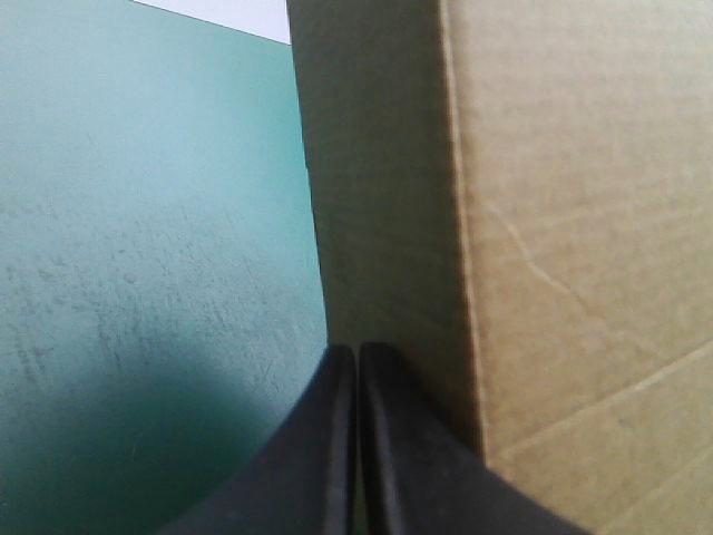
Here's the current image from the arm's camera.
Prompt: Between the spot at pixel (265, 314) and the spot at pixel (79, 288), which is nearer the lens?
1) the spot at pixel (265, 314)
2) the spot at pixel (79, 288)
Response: 2

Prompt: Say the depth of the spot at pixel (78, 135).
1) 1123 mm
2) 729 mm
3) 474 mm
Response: 3

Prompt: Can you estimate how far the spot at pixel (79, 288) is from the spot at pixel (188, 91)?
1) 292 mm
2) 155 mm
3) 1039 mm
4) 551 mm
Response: 1

